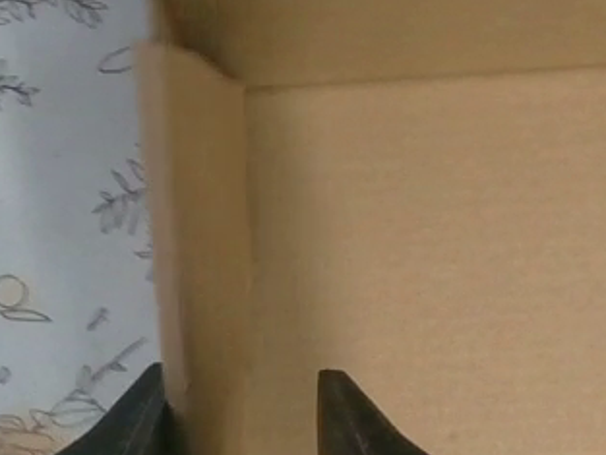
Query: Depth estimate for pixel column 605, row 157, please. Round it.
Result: 0.18 m or so.
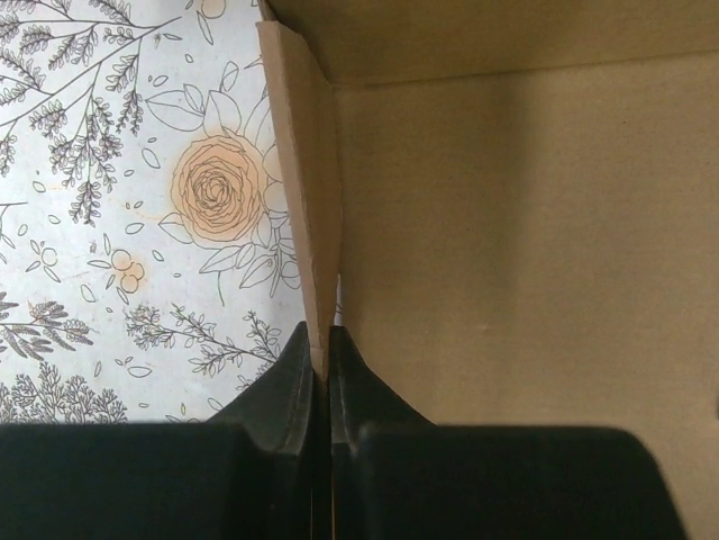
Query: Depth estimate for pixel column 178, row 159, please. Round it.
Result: 0.18 m or so.
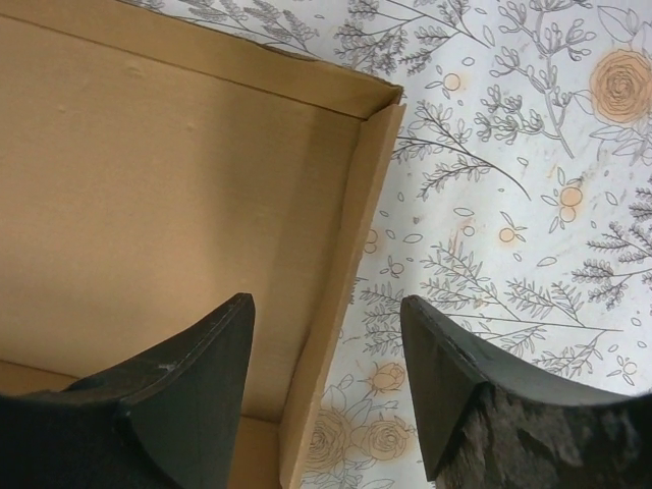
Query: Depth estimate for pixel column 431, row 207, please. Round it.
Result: 0.25 m or so.
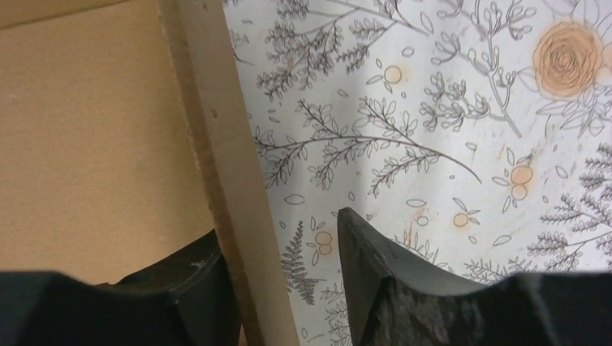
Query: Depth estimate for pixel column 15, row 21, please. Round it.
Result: 0.13 m or so.
